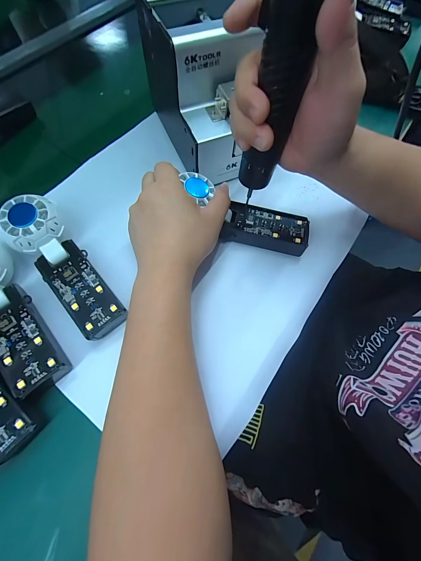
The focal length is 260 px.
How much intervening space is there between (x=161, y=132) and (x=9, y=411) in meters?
0.383

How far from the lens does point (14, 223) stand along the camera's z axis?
0.840ft

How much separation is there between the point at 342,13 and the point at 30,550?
42.2cm

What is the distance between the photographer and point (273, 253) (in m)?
0.310

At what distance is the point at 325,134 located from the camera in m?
0.182

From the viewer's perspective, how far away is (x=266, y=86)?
17.6 cm

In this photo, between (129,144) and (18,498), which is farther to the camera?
(129,144)

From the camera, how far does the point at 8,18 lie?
0.695 m

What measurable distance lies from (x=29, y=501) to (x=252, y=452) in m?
0.252

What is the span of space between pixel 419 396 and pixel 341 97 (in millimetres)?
254

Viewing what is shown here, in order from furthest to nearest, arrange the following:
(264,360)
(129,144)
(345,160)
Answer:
1. (129,144)
2. (264,360)
3. (345,160)

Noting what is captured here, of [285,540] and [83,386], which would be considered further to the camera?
[285,540]

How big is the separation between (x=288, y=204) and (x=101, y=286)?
0.258m

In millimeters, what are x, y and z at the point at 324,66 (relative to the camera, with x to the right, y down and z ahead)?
(71, -134, 154)

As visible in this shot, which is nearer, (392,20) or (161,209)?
(161,209)

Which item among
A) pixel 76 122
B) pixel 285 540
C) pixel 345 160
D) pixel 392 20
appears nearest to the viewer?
pixel 345 160

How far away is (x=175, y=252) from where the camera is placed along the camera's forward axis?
9.19 inches

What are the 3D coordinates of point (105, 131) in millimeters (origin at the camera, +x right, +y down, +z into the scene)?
(-553, -784, 1299)

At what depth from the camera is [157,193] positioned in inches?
9.73

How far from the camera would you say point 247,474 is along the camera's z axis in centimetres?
38.2

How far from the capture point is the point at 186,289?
9.09 inches

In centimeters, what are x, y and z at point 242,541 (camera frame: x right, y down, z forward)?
(6.0, 50.5, 54.6)

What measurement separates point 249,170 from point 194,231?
0.078 m
